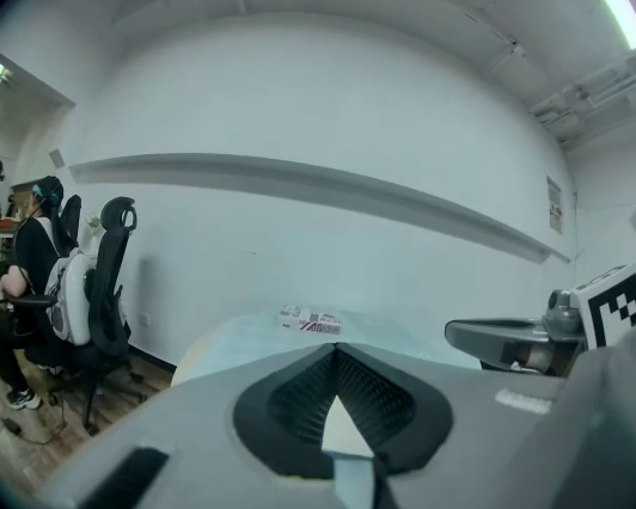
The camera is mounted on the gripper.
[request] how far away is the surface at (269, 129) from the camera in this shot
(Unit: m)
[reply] It's about 0.829 meters away.
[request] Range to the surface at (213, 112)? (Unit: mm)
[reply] The depth is 815 millimeters.
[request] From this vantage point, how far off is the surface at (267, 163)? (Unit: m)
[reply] Close to 0.891 meters.
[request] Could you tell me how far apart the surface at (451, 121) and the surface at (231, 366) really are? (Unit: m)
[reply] Approximately 1.651 meters.
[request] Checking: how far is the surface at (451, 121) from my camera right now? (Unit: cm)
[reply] Roughly 85.5 centimeters from the viewpoint.
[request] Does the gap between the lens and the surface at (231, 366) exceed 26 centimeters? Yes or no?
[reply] yes
